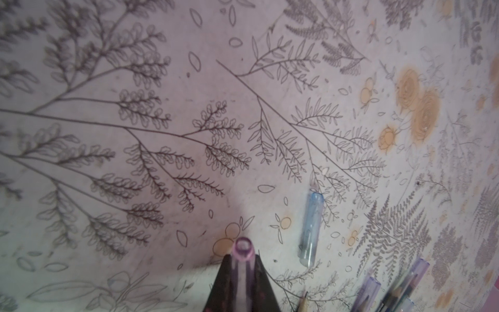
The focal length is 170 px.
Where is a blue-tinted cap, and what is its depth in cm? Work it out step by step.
Position in the image: (310, 227)
Endpoints: (304, 266), (317, 192)
Span in the image = √((317 − 304)² + (266 − 192)²) = 75 px
Real span ≈ 5.0 cm
Distance from the camera = focal length × real span / span in the image = 170 × 5.0 / 75 = 11.3 cm
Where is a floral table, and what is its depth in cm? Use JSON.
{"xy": [135, 81], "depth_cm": 6.4}
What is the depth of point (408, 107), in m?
0.138
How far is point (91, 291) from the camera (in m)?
0.072
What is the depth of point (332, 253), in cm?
13.6
